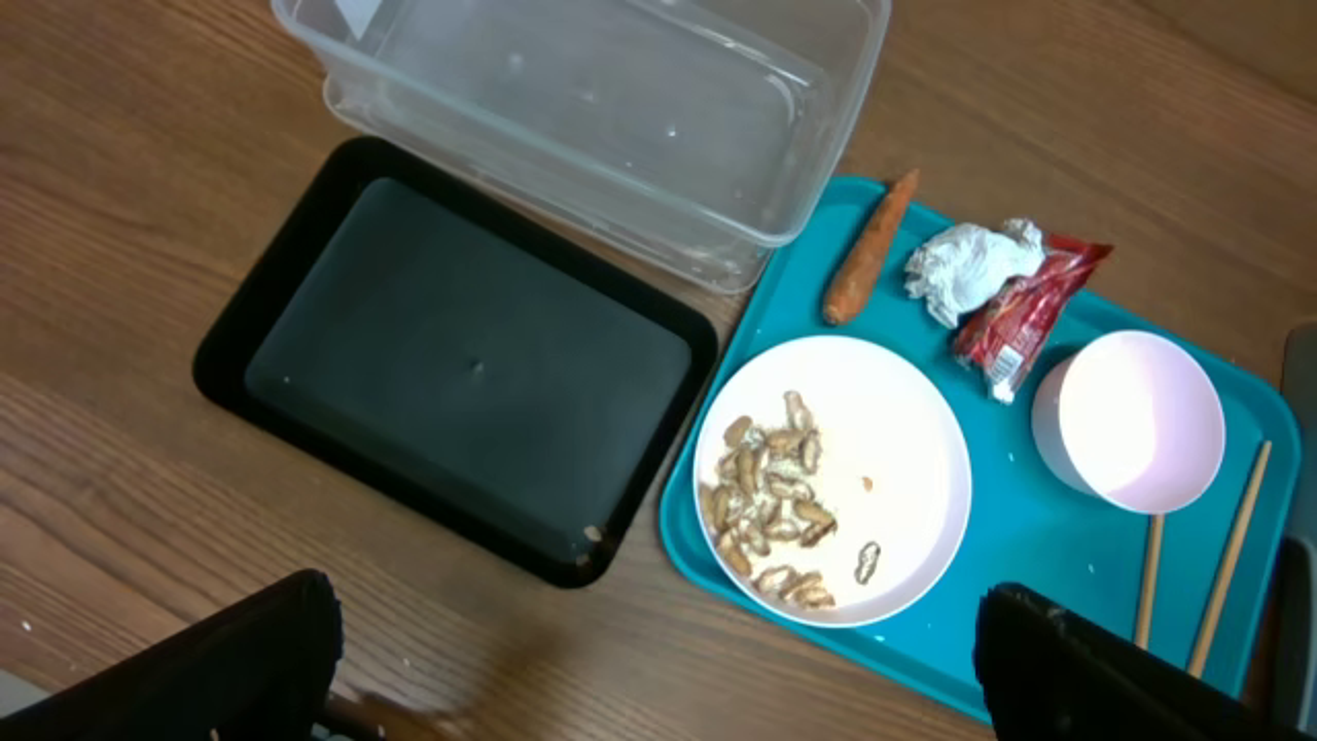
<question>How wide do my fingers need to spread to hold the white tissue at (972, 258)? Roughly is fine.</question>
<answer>about 5 cm</answer>
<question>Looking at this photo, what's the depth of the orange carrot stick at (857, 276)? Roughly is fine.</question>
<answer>about 45 cm</answer>
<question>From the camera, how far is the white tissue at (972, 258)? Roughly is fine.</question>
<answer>about 45 cm</answer>
